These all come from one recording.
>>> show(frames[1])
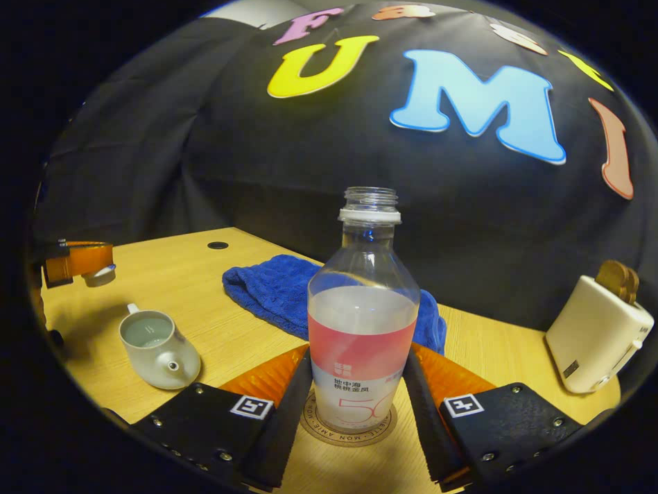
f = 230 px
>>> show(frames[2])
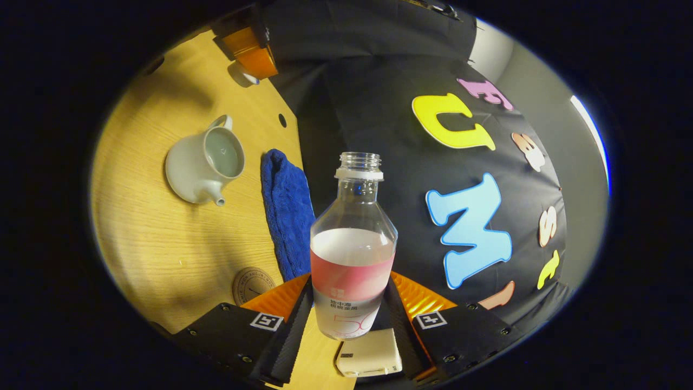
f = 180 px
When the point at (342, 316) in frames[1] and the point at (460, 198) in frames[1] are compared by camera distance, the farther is the point at (460, 198) in frames[1].
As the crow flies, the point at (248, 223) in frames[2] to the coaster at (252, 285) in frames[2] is 102 mm.
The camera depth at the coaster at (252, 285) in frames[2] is 161 mm.
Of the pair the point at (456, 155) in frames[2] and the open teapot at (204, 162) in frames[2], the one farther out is the point at (456, 155) in frames[2].
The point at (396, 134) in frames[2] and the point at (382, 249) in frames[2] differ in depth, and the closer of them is the point at (382, 249) in frames[2].
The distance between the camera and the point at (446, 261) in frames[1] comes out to 368 mm.
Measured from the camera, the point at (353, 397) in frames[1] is 86 mm away.
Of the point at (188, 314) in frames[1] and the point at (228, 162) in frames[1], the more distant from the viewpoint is the point at (228, 162) in frames[1].
